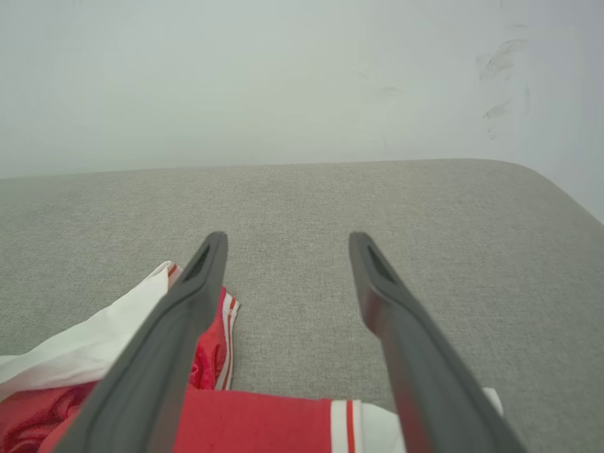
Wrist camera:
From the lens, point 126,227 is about 35.0 cm away.
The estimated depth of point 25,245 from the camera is 33.2 cm.
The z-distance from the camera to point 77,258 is 31.1 cm.
